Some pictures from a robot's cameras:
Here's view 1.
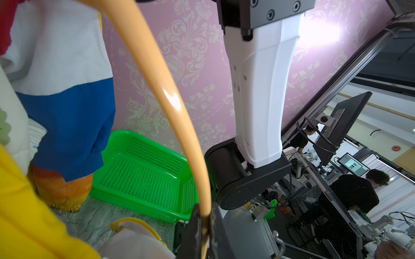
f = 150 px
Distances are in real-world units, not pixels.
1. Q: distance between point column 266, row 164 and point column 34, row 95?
32.0 cm
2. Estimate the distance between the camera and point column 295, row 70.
54.1 cm
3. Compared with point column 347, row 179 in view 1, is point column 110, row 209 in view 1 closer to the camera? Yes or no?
Yes
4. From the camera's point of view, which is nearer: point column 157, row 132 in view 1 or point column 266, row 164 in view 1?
Point column 266, row 164 in view 1
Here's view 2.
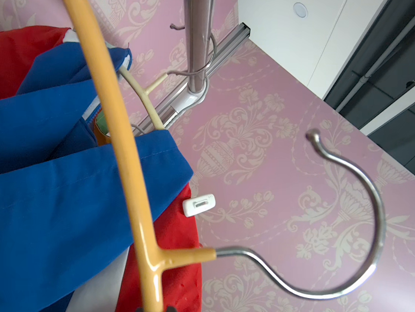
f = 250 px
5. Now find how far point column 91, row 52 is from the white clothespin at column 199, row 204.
17.9 cm
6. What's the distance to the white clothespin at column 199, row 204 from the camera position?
22.8 cm
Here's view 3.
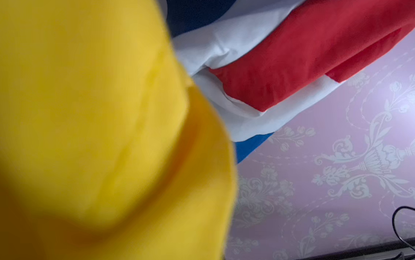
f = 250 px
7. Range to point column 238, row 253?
84.7 cm
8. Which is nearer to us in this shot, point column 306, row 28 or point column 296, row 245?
Point column 306, row 28
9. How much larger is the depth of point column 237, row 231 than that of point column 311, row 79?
65.4 cm
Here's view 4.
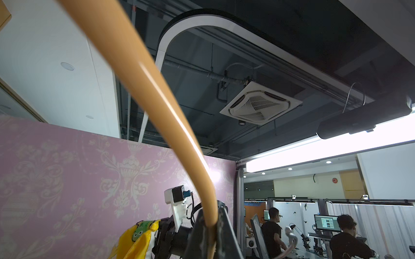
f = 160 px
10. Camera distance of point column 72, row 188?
61.0 cm
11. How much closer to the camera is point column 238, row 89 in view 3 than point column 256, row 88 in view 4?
205.7 cm
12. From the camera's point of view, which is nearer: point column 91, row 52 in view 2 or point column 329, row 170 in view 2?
Point column 91, row 52 in view 2
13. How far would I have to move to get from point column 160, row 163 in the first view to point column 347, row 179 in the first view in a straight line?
271.1 cm
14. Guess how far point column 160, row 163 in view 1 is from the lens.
64.8 cm
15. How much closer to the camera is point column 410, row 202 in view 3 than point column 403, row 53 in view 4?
41.8 cm
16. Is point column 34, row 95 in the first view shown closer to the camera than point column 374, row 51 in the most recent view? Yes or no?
Yes
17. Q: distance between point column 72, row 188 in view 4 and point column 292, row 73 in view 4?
253.7 cm
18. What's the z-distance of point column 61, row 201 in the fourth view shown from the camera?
58.7 cm
